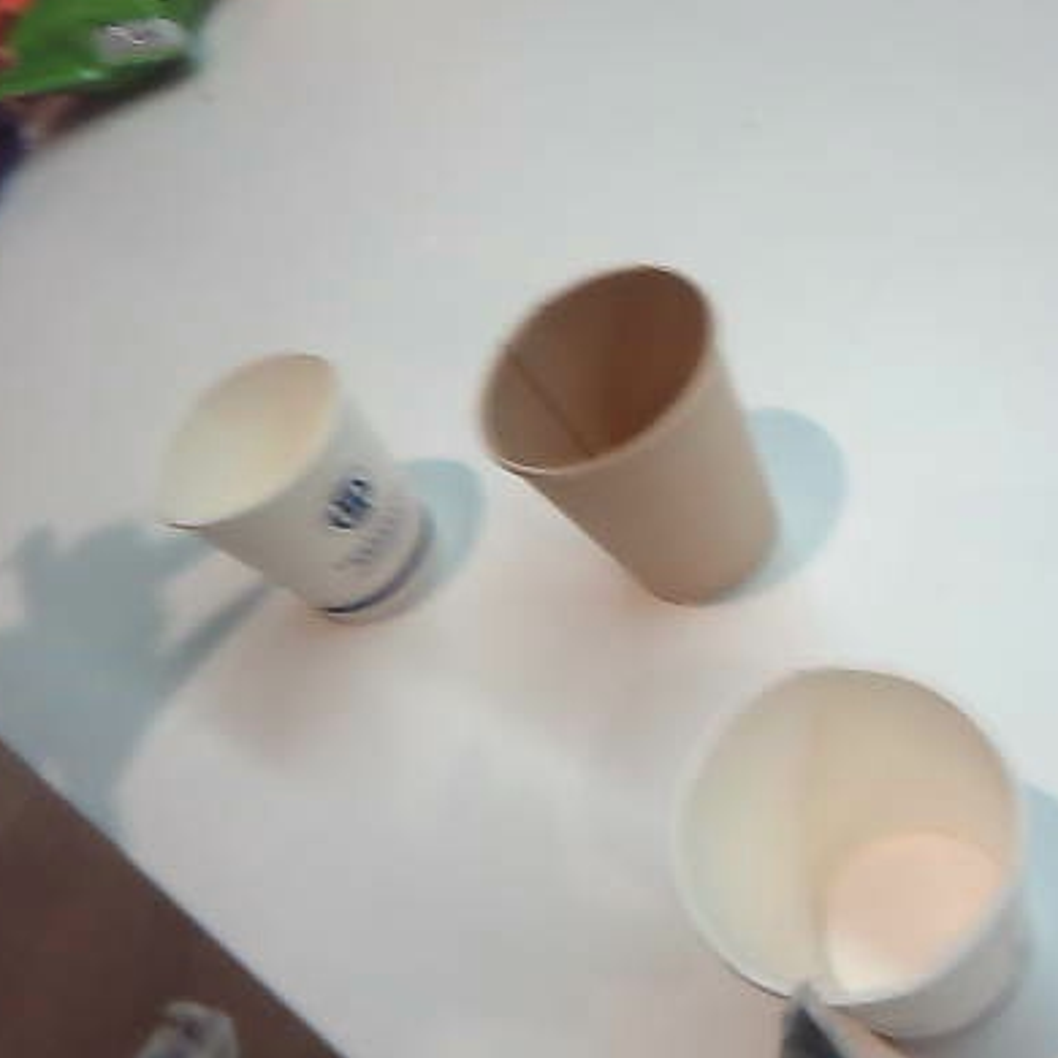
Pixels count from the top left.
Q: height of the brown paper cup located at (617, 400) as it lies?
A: I'd say 95 mm.
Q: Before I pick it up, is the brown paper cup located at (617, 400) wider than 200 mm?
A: No
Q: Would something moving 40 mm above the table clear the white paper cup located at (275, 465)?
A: No
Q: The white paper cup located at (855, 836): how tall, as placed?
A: I'd say 83 mm.
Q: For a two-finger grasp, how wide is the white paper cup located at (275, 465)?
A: Somewhere near 61 mm.
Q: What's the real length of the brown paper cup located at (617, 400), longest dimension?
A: Roughly 103 mm at its longest.
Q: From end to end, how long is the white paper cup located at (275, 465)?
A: close to 94 mm
